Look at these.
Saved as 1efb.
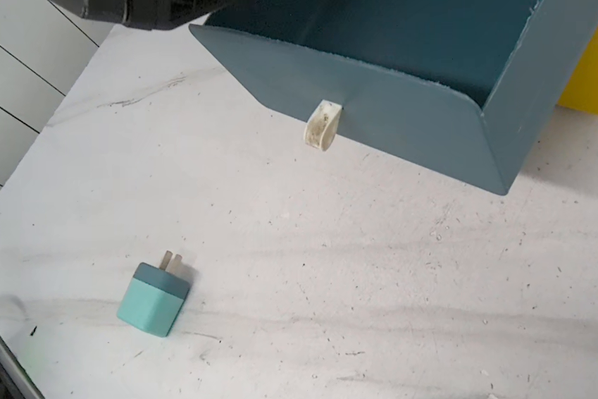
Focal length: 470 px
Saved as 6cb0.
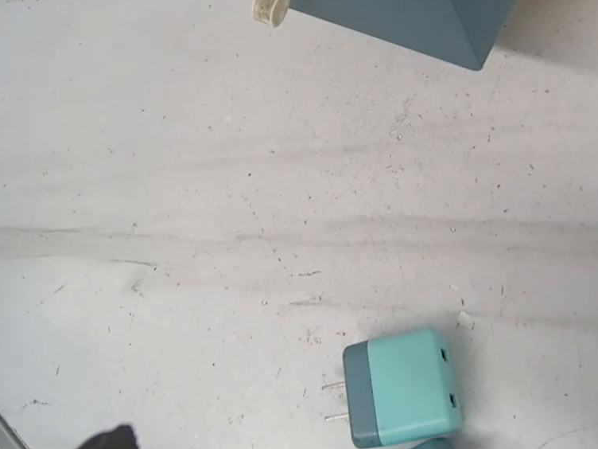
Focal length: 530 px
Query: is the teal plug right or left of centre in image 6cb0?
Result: right
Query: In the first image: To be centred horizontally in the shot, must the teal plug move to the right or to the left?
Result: right
